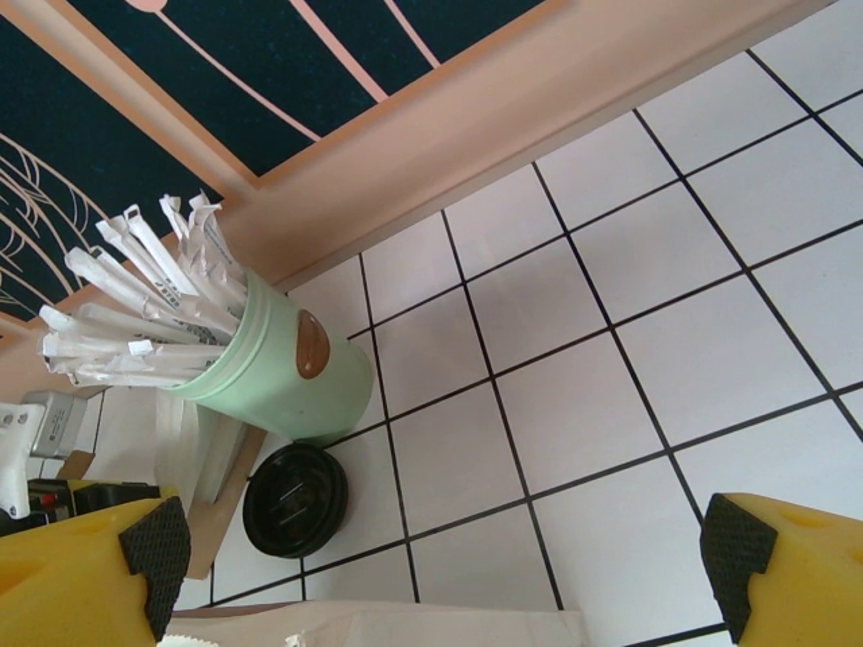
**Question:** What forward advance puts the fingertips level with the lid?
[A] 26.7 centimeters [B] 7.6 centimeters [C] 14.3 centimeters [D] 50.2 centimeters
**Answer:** A

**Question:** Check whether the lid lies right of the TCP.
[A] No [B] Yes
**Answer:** A

